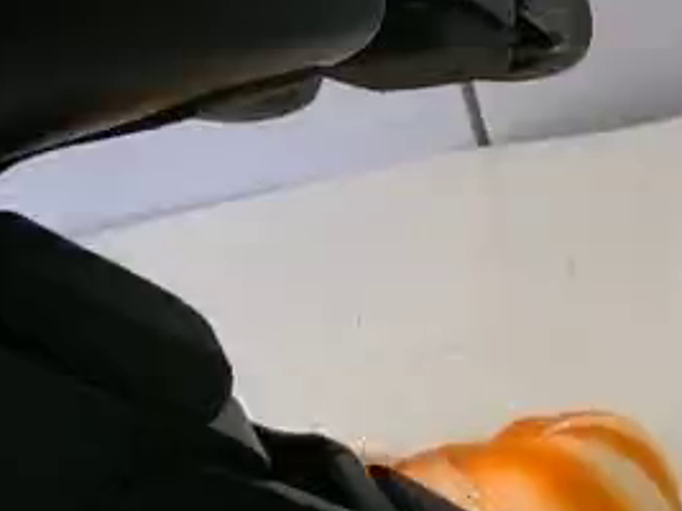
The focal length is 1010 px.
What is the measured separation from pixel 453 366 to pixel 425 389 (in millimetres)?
16

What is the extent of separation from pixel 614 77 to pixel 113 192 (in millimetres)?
298

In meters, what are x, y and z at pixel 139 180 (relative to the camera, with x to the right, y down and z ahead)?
(-0.118, -0.044, 0.604)

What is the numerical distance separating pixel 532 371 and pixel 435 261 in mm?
112

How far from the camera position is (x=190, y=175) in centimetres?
59.4

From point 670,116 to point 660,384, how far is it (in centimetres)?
23.1

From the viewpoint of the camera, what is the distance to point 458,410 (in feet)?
1.11

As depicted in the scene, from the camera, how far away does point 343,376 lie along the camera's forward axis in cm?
38.5

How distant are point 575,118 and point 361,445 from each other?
253mm

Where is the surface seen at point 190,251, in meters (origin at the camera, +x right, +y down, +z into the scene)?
(-0.082, -0.002, 0.559)

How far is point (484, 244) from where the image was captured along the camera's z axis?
17.54 inches

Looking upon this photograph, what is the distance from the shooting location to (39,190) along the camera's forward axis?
2.035ft

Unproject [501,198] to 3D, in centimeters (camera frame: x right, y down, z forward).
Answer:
(7.8, -2.8, 48.4)

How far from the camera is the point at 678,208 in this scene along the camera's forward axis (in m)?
0.42

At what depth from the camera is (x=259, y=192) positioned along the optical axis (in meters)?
0.60

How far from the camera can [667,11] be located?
1.564ft

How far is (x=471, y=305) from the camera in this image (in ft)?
1.32
